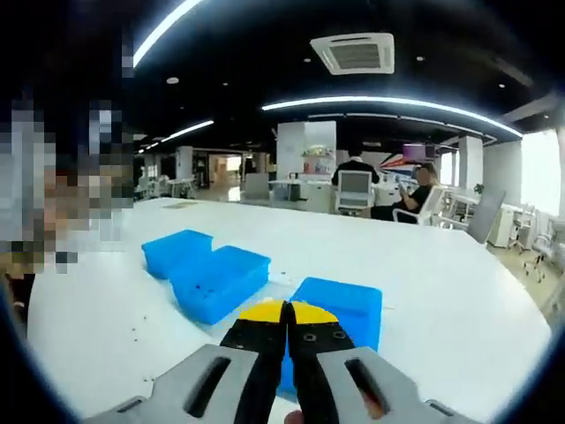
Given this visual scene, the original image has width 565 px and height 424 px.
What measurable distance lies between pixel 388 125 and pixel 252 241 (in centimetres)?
535.3

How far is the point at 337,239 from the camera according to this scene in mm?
592

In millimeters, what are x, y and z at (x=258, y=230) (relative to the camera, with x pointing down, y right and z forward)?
(62, -103, 686)

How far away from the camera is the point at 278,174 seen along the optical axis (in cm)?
483.6

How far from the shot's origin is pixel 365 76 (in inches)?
83.43

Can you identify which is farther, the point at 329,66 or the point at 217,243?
the point at 329,66

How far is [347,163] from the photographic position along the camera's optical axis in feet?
7.76

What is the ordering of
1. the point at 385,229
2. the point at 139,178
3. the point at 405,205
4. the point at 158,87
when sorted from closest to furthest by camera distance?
1. the point at 385,229
2. the point at 405,205
3. the point at 158,87
4. the point at 139,178

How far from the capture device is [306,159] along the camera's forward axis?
3907mm

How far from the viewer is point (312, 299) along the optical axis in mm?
269

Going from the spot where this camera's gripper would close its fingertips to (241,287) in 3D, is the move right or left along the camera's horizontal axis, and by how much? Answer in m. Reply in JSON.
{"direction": "left", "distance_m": 0.084}

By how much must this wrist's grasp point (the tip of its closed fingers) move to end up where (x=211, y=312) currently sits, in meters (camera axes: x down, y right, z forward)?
(0.087, -0.119, 0.099)

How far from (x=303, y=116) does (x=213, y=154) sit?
2.59m

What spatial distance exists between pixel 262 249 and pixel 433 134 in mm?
5908

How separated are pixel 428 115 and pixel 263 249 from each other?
496.5cm

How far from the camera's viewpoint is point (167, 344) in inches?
6.82

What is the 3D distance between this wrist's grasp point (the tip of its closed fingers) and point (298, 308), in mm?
32

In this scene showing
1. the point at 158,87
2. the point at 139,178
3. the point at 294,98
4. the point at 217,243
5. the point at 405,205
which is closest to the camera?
the point at 217,243

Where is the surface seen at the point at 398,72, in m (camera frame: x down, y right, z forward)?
(-2.050, 1.638, 1.768)

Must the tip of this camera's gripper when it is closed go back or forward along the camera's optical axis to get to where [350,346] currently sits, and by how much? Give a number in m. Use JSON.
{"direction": "back", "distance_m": 0.070}

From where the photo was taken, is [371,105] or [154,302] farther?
[371,105]

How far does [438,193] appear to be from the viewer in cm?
142.8

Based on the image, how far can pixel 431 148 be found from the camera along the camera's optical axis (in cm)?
200.6

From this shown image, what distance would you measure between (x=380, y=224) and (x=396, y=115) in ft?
14.66

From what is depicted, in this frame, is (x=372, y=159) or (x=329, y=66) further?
(x=372, y=159)

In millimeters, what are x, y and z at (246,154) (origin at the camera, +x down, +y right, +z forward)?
(-1537, -1022, 4617)

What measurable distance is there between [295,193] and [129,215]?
367.8 cm
